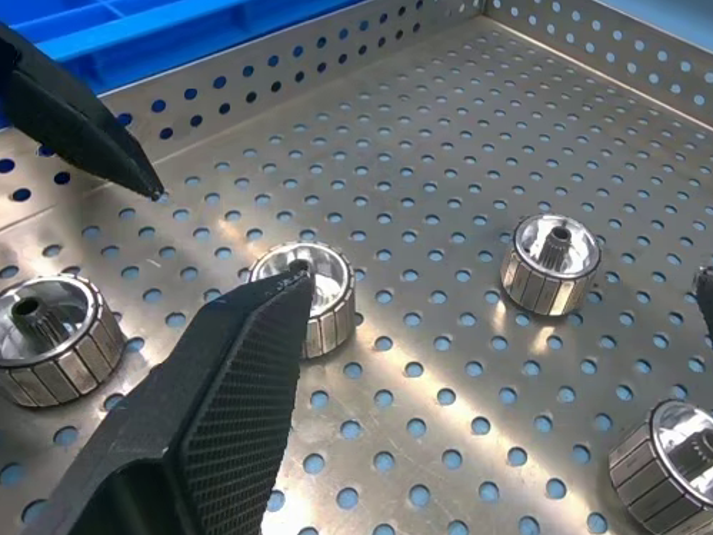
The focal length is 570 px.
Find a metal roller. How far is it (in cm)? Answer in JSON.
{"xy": [56, 334], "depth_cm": 17.8}
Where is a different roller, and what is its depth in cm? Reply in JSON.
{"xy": [679, 468], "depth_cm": 16.3}
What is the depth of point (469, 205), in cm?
27.7
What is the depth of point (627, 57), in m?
0.365
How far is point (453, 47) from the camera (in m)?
0.384
